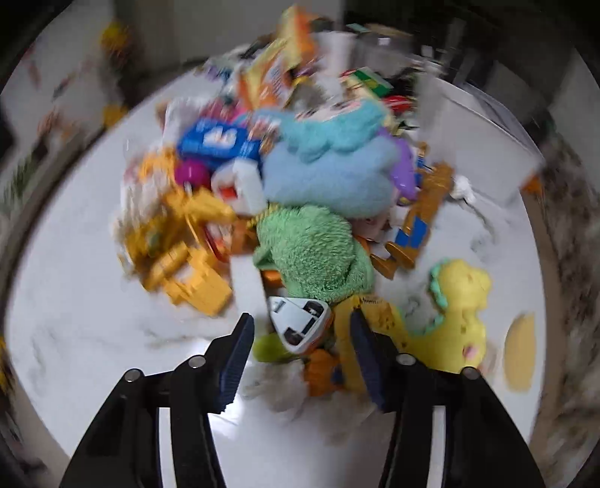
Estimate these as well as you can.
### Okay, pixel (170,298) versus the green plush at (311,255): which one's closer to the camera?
green plush at (311,255)

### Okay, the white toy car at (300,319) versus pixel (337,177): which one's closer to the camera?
pixel (337,177)

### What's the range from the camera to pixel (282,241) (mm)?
124

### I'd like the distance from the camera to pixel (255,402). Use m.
0.140

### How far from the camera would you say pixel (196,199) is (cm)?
17.4

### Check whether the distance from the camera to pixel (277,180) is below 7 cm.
No.

